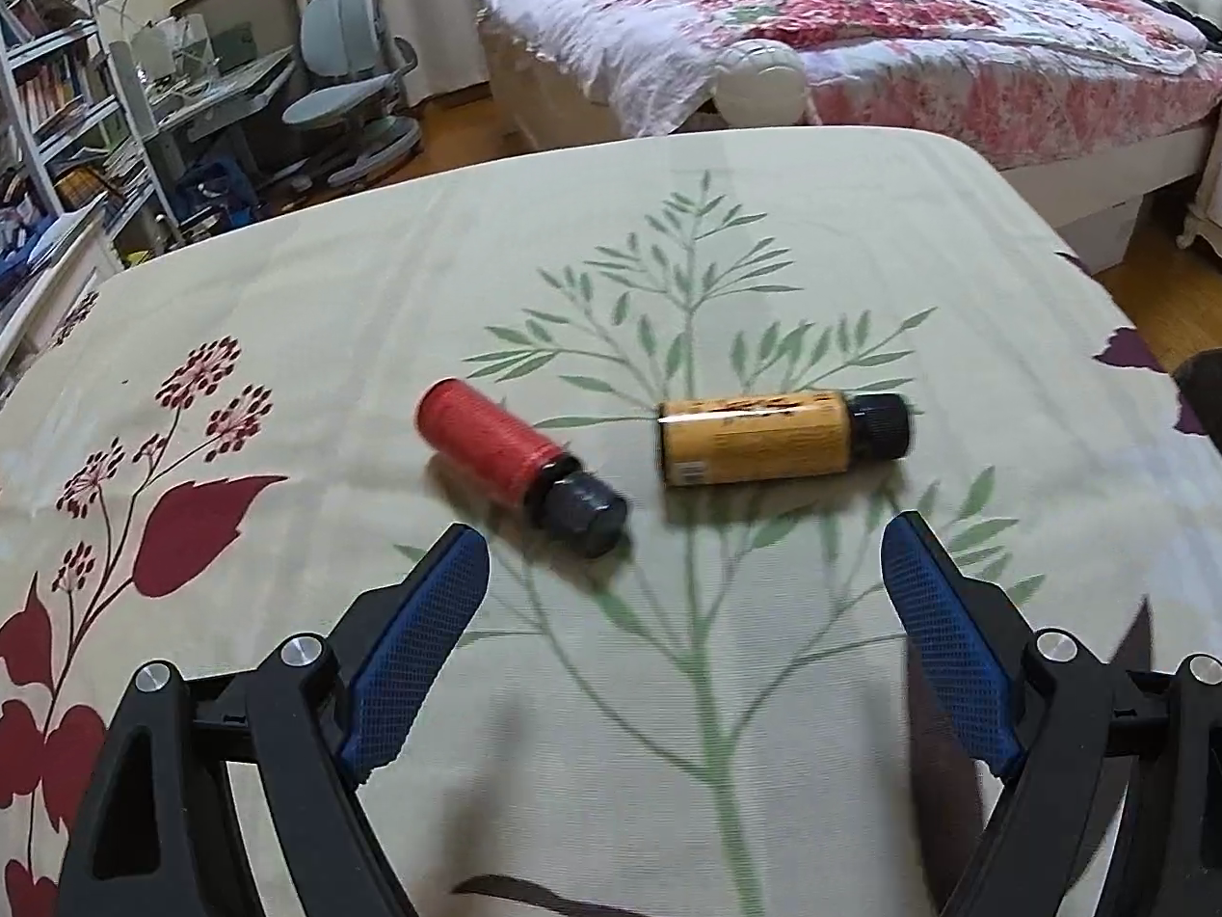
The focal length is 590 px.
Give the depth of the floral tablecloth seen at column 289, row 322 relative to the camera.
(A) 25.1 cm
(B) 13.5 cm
A
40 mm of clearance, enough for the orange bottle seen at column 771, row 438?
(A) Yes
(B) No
A
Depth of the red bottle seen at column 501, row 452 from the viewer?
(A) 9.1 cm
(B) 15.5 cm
B
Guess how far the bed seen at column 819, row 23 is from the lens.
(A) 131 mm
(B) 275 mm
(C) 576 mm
C
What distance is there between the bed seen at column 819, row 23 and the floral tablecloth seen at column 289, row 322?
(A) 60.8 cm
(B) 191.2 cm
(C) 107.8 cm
A
